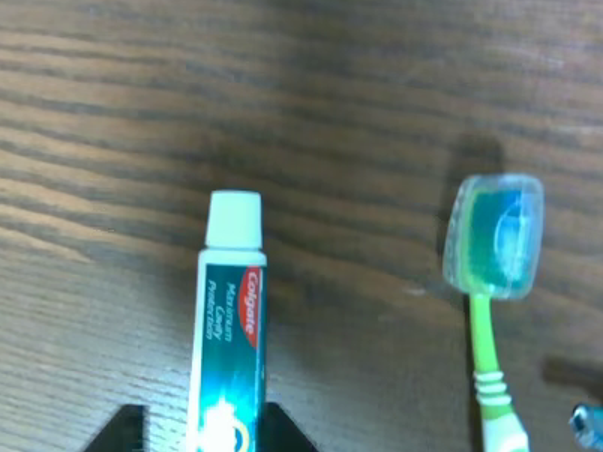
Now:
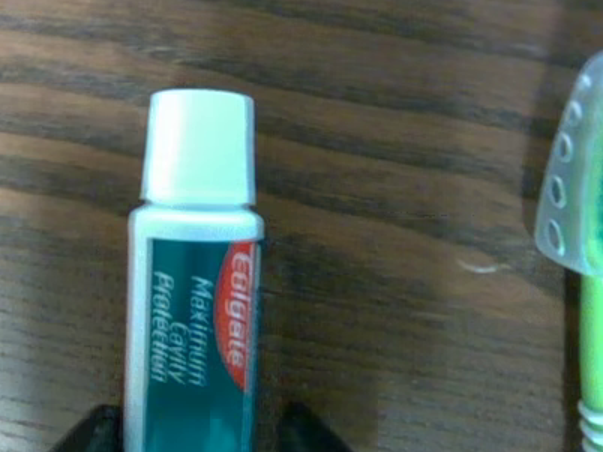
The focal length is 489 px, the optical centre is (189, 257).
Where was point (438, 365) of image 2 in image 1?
[392, 348]
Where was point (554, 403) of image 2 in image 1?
[461, 373]
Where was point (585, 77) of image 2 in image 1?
[461, 189]
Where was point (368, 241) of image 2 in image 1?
[350, 274]
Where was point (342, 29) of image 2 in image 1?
[334, 160]
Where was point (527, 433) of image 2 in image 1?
[447, 391]
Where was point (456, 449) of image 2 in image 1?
[405, 401]
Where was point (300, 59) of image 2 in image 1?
[312, 175]
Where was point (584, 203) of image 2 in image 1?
[459, 254]
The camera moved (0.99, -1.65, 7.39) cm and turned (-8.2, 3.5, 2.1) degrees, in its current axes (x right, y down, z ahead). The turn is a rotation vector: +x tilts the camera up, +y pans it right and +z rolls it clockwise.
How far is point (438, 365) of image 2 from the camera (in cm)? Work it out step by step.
In image 1: (392, 348)
Lens distortion: small
Without the rotation = (392, 348) rotated by (8.2, -3.5, -2.1) degrees = (357, 269)
Parallax in y = 269 - 365 = -96 px
Pixels from centre = 269 - 257 = 12 px
Depth = (focal length * move down - pixels from centre * move ahead) / parallax = (489 * (-1.65) - 12 * 7.39) / (-96) = (-806.85 - 88.68) / (-96) = -895.53 / (-96) = 9.3 cm
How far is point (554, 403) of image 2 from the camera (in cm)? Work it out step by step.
In image 1: (461, 373)
Lens distortion: small
Without the rotation = (461, 373) rotated by (8.2, -3.5, -2.1) degrees = (420, 290)
Parallax in x = 420 - 554 = -134 px
Pixels from centre = 420 - 189 = 231 px
Depth = (focal length * move right - pixels from centre * move ahead) / parallax = (489 * 0.99 - 231 * 7.39) / (-134) = (484.11 - 1707.09) / (-134) = -1222.98 / (-134) = 9.1 cm
